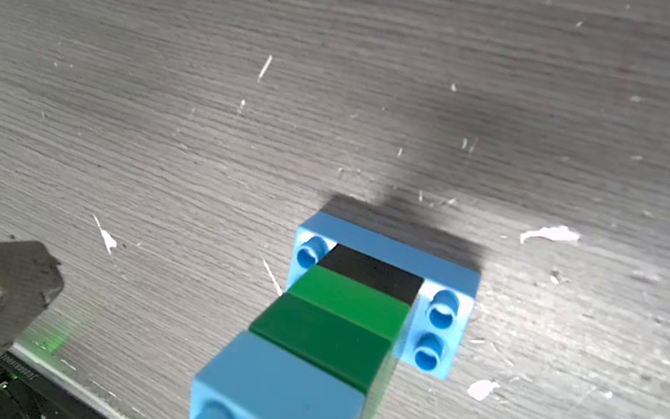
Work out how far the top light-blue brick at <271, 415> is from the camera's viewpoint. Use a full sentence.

From where the picture was taken, the top light-blue brick at <271, 415> is about 0.089 metres away.

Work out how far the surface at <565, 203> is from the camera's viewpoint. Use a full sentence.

From where the picture was taken, the surface at <565, 203> is about 0.145 metres away.

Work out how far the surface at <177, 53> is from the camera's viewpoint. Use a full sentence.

From where the picture was taken, the surface at <177, 53> is about 0.186 metres away.

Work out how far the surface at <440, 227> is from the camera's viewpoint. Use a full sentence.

From where the picture was taken, the surface at <440, 227> is about 0.162 metres away.

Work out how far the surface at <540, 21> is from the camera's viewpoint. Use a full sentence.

From where the picture was taken, the surface at <540, 21> is about 0.136 metres away.

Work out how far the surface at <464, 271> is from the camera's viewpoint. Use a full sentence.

From where the picture was taken, the surface at <464, 271> is about 0.157 metres away.

